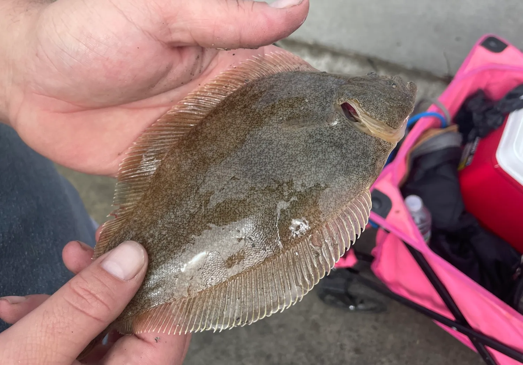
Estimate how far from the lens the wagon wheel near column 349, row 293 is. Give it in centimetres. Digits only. 114.7
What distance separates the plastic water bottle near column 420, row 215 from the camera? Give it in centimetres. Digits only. 101.8
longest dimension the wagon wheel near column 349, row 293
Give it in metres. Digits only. 0.183
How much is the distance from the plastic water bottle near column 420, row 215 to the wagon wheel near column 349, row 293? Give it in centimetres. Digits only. 27.9
